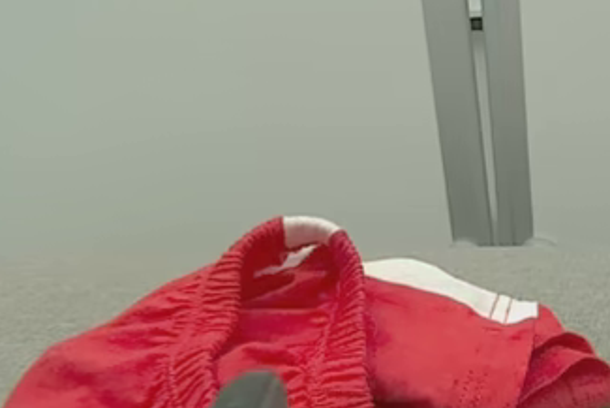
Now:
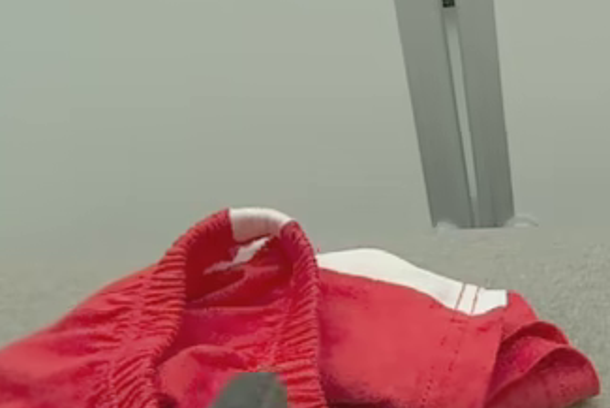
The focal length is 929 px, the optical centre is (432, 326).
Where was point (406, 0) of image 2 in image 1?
[435, 24]
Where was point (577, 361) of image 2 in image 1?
[602, 371]
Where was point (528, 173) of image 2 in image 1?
[548, 196]
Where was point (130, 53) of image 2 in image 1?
[165, 66]
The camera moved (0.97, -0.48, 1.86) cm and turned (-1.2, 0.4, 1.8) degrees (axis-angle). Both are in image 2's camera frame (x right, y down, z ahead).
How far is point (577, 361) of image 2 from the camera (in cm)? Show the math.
Same point in image 1: (602, 371)
Lens distortion: small
With the camera's turn undone = (602, 371) rotated by (1.2, -0.4, -1.8) degrees = (596, 346)
Shift in x = 596 - 577 = 19 px
Pixels from centre = 596 - 432 = 164 px
Depth = (focal length * move right - pixels from centre * move ahead) / shift = (929 * 0.97 - 164 * 1.86) / 19 = (901.13 - 305.04) / 19 = 596.09 / 19 = 31.4 cm
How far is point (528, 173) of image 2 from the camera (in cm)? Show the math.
Same point in image 1: (548, 196)
Lens distortion: small
With the camera's turn undone = (548, 196) rotated by (1.2, -0.4, -1.8) degrees = (537, 173)
Shift in x = 537 - 528 = 9 px, too small to triangulate
Estimated depth: about 80.4 cm
